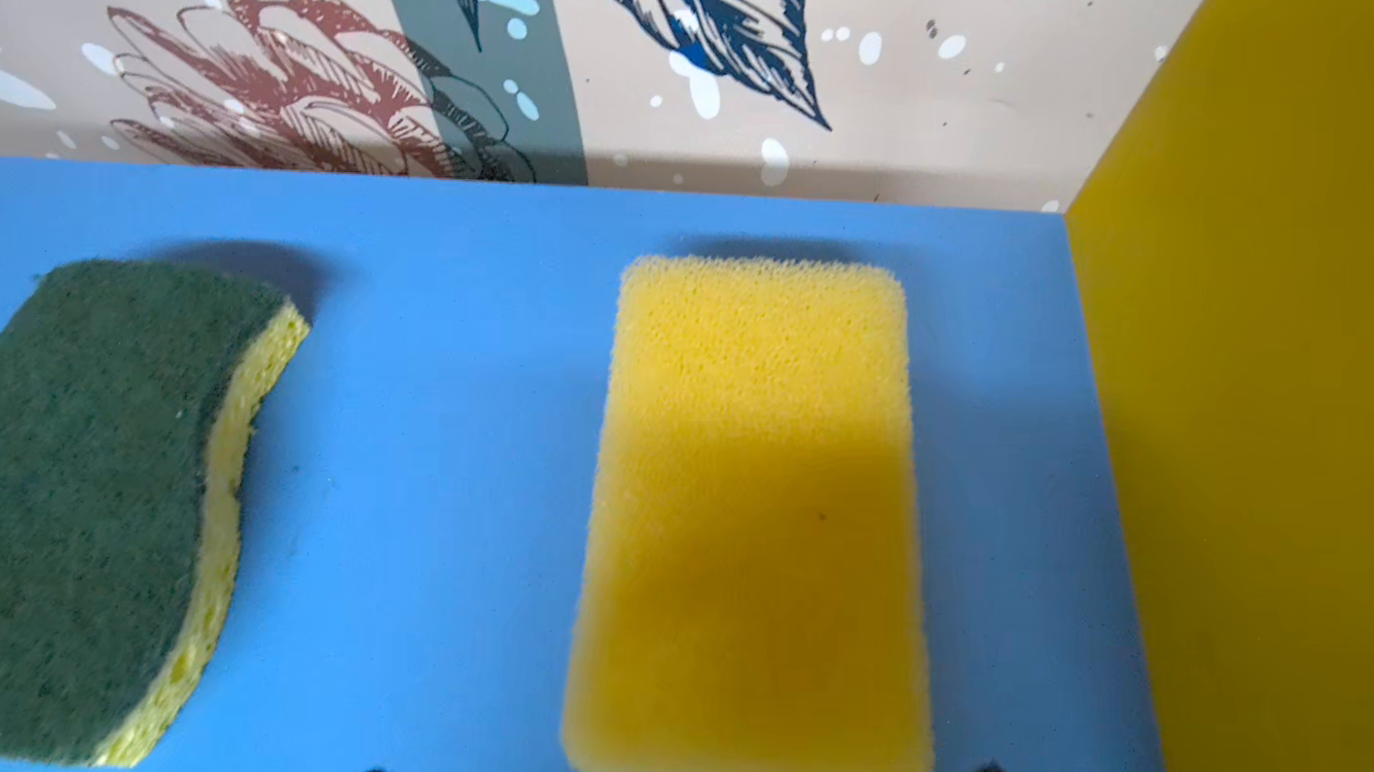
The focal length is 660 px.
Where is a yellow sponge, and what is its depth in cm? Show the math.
Position in the image: (748, 649)
Endpoints: (593, 507), (916, 542)
Apparent span = √((916 - 593)² + (542 - 507)²) = 325 px
Actual span ≈ 6.7 cm
Distance from the camera = focal length · actual span / apparent span = 660 · 6.7 / 325 = 13.6 cm
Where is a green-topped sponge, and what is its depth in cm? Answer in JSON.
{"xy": [28, 633], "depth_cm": 13.5}
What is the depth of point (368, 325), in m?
0.193
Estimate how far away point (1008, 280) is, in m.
0.191
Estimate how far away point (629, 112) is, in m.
0.369
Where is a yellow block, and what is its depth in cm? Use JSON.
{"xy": [1345, 228], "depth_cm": 10.6}
